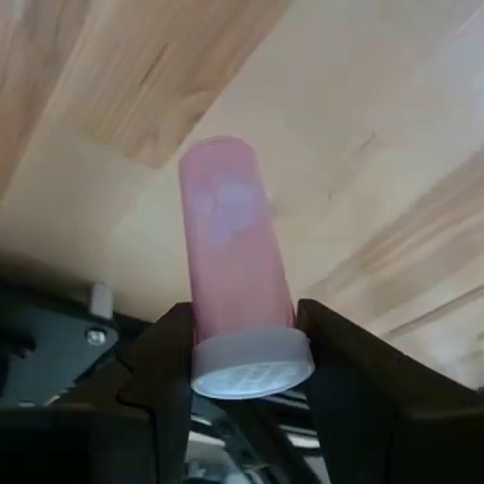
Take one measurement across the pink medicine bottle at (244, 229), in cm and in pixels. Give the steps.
Actual size ≈ 6.4 cm
Edges: (239, 139), (254, 396)
Size in the image = √((254 - 239)² + (396 - 139)²) = 257 px
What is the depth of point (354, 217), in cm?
18.1
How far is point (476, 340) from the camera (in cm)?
27.3
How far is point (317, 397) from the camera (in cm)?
8.8
